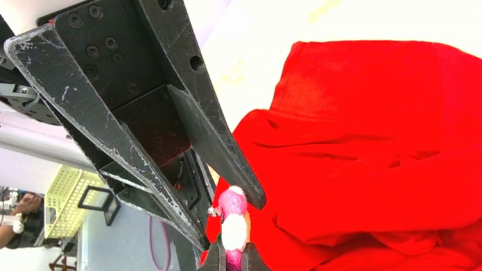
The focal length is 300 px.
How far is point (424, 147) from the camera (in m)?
0.276
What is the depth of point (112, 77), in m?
0.159
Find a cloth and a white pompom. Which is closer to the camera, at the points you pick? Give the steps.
Cloth: at (384, 147), depth: about 30.4 cm
White pompom: at (233, 232), depth: about 12.9 cm
Depths: 12.9 < 30.4
Closer: white pompom
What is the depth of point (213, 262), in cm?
10.6
